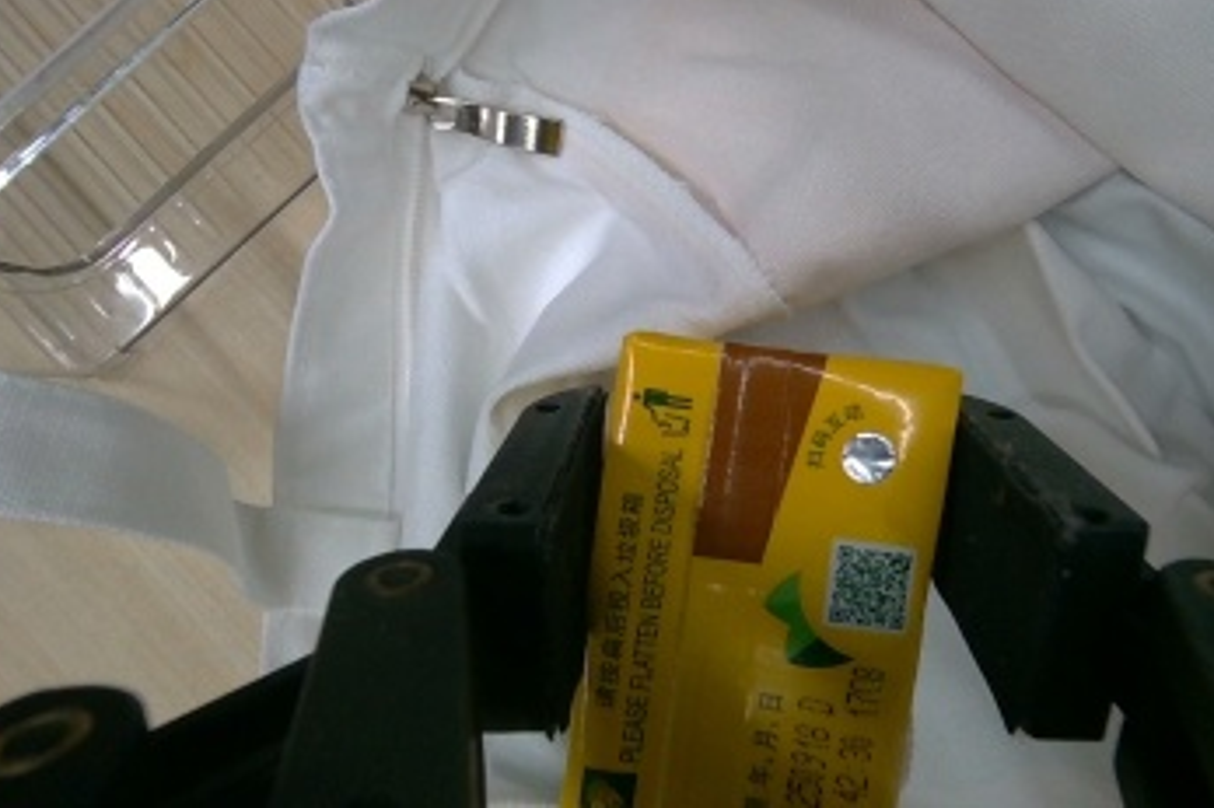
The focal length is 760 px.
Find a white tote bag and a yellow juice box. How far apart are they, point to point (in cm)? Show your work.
White tote bag: pixel (1047, 180), depth ≈ 15.8 cm
Yellow juice box: pixel (778, 449), depth ≈ 8.5 cm
Difference in the image plane ≈ 8.2 cm
Depth difference = 15.8 - 8.5 = 7.3 cm
Total distance = sqrt(difference in the image plane^2 + depth difference^2) = sqrt(8.2^2 + 7.3^2) = 11.0 cm
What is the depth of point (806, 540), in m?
0.086
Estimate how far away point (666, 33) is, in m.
0.170
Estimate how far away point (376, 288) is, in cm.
17.4
